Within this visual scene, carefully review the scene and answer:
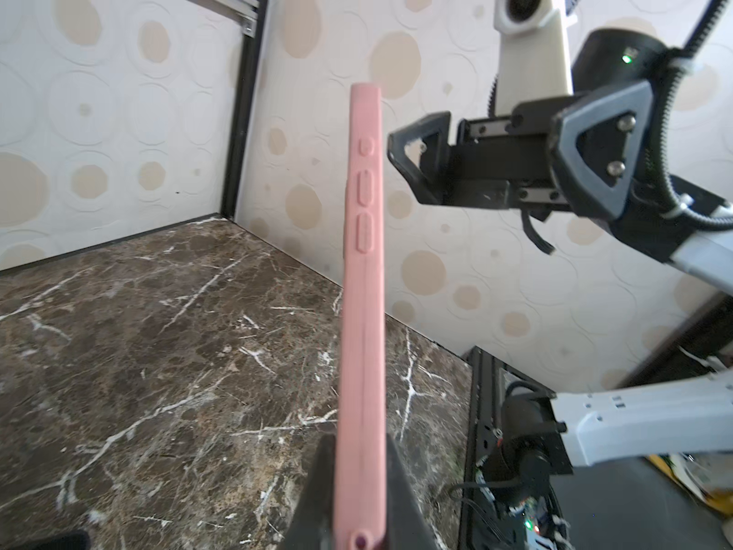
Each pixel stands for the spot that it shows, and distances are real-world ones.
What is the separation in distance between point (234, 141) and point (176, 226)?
0.240 m

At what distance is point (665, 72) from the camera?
0.233m

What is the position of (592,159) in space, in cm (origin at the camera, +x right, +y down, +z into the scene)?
(12.8, -6.1, 18.0)

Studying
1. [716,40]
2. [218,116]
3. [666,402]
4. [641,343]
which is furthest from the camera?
[218,116]

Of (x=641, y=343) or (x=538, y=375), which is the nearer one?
(x=641, y=343)

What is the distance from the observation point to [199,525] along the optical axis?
296 millimetres

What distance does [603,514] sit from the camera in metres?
0.489

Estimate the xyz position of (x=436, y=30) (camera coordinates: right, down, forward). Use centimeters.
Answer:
(12.6, -41.5, 56.4)

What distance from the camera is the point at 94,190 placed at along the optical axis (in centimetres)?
53.0

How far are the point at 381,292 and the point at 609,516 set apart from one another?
2.140 ft

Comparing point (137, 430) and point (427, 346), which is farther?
point (427, 346)

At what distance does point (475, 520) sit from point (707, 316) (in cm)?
53.2

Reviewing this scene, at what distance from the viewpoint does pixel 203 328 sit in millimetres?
480

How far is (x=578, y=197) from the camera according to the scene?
0.560 ft

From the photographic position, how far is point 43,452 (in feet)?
0.959

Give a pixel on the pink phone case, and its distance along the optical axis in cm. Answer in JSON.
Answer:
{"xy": [361, 310], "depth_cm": 7.6}

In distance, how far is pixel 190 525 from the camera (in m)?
0.293

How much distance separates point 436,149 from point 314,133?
1.768 feet
